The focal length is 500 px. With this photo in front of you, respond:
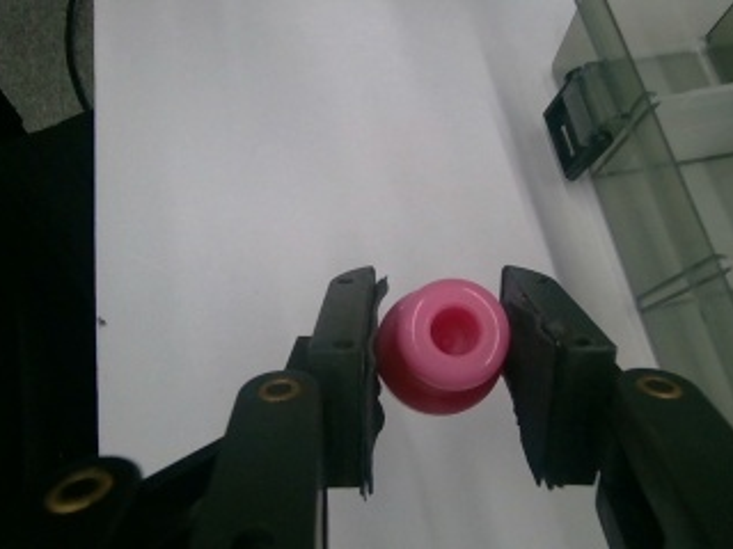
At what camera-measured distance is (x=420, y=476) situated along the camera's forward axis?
14.0 centimetres

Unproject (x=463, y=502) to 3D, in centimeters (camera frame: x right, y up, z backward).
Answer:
(2.7, -6.4, -13.8)

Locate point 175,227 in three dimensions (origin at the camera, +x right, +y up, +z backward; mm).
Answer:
(-61, 15, -164)

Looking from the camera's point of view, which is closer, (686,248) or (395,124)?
(686,248)

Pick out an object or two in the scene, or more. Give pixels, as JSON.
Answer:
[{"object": "small pink ring-shaped bead", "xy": [440, 346]}]

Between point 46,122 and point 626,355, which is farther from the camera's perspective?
point 46,122

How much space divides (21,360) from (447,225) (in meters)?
0.17

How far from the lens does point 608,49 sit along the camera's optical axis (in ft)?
0.45

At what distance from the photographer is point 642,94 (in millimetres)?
128

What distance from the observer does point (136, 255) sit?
0.530 feet

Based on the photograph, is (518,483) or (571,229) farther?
(571,229)

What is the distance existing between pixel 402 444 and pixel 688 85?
16.9 centimetres

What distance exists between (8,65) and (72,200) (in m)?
0.92

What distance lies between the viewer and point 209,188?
0.554 ft

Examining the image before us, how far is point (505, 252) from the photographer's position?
0.16 meters

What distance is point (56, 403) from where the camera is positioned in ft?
0.66

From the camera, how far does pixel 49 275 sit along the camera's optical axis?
0.770ft

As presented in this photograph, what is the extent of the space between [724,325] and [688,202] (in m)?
0.03
